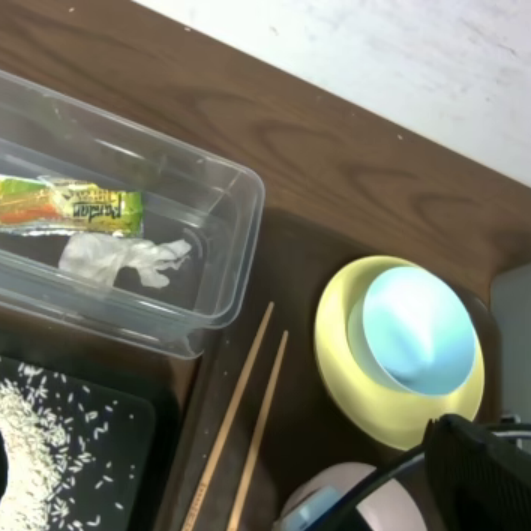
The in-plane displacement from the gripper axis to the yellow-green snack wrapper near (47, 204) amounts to 13.8 centimetres to the left and 5.8 centimetres down.
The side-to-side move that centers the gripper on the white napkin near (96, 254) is 9.2 centimetres to the left.
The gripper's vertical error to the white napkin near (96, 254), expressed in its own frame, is 8.7 centimetres down.
